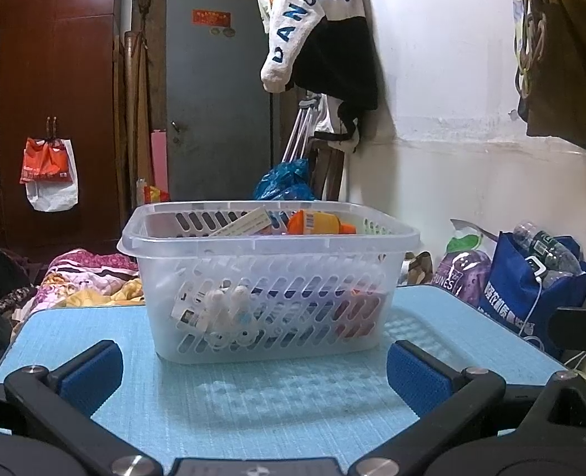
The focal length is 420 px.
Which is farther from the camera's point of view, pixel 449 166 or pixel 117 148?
pixel 117 148

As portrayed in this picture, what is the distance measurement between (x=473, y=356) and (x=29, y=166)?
8.056 ft

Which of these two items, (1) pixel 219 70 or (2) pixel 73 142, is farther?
(1) pixel 219 70

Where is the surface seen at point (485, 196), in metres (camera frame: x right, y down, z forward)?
(0.540, -0.119, 1.064)

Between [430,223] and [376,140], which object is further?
[376,140]

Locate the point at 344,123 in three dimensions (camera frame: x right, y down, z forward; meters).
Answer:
(0.207, -0.450, 1.586)

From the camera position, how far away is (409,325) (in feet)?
1.582

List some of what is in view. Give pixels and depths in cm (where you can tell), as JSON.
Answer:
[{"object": "orange bottle", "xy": [315, 223], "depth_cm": 48.6}, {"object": "clear plastic slotted basket", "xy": [270, 288]}, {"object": "light blue table", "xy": [282, 405], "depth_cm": 32.5}]

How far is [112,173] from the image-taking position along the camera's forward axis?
2313 mm

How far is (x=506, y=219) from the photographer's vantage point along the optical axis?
992 mm

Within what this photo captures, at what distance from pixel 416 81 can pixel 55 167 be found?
198.2 cm

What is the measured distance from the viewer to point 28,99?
2021 millimetres

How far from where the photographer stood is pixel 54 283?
1120 millimetres

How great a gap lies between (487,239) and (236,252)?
0.937m

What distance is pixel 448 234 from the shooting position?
122.8cm

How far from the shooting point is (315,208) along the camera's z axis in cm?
53.2

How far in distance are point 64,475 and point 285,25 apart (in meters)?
1.476

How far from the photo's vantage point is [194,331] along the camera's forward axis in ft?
1.192
